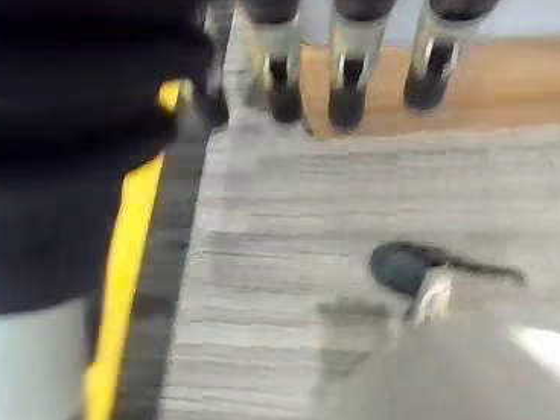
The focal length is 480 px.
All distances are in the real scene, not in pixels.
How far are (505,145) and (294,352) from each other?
372 millimetres

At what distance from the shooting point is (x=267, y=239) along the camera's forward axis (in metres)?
0.653

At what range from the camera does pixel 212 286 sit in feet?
2.132

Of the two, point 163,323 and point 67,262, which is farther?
point 163,323

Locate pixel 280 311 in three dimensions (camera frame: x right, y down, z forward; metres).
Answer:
(0.001, 0.129, 0.614)

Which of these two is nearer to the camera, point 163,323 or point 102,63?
point 102,63

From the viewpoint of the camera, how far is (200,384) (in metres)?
0.609

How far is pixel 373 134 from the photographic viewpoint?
0.649m

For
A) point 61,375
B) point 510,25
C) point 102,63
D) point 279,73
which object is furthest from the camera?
point 510,25

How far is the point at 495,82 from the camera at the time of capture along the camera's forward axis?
525 millimetres

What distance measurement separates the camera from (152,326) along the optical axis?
65.1cm

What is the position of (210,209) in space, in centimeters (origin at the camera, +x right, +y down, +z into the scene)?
(-10.1, -0.1, 69.3)

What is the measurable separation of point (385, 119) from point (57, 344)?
579 millimetres

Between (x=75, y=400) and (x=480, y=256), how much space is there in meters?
0.549

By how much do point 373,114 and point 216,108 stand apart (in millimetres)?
484

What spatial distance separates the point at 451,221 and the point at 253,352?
0.295 m

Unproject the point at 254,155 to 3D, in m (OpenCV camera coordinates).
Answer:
(-0.037, -0.080, 0.705)

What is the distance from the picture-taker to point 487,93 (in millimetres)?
544

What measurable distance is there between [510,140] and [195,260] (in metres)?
0.444

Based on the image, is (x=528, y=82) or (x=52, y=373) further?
(x=528, y=82)

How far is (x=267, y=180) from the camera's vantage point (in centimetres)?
68.6

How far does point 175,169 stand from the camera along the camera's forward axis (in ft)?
2.395

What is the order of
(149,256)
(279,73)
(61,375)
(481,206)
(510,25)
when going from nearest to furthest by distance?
1. (61,375)
2. (279,73)
3. (510,25)
4. (481,206)
5. (149,256)
